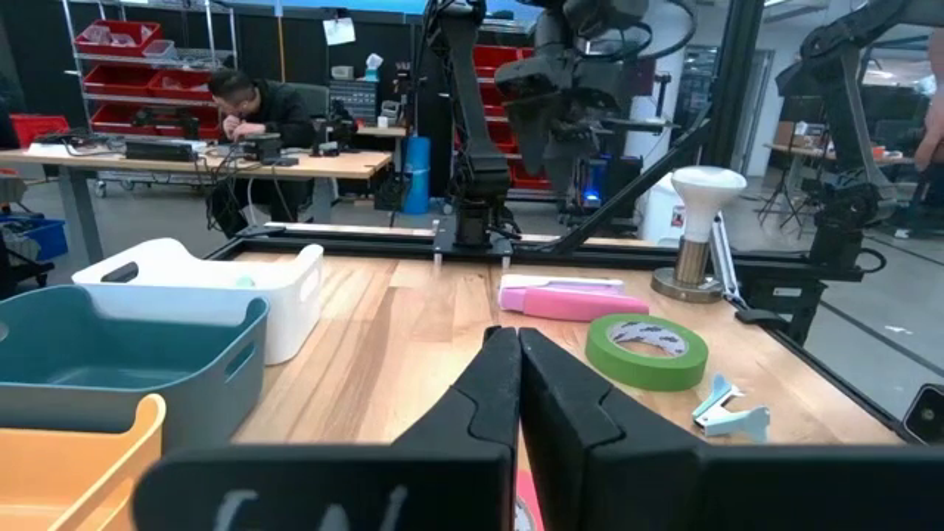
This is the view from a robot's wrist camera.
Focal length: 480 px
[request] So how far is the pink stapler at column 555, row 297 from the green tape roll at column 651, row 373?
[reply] Approx. 16.0 cm.
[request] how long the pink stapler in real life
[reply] Approx. 17.6 cm.
